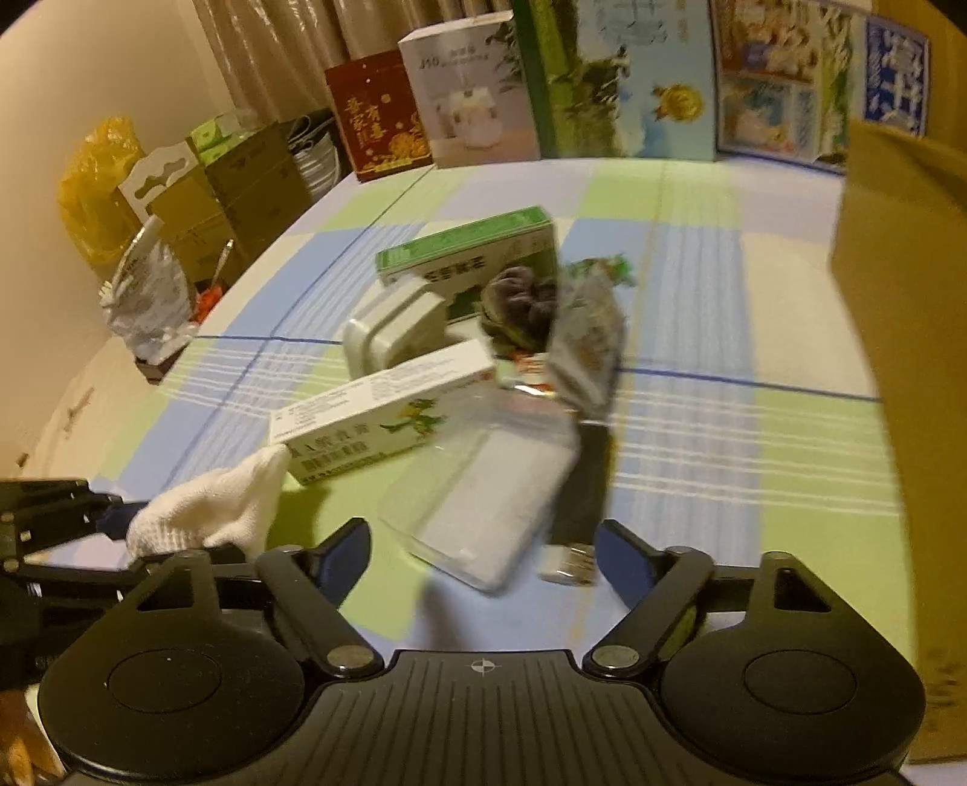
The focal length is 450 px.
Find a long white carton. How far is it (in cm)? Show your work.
Position in the image: (384, 413)
Opposite edges: (371, 374), (401, 451)
Span in the image = sqrt((401 - 371)^2 + (451 - 374)^2) = 83 px
Actual span: about 4.5 cm
Distance from the camera = focal length * actual span / span in the image = 450 * 4.5 / 83 = 24.4 cm
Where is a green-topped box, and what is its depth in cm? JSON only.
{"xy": [458, 260], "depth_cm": 27.5}
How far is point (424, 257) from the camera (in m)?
0.270
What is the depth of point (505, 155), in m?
0.476
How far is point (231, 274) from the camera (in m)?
1.006
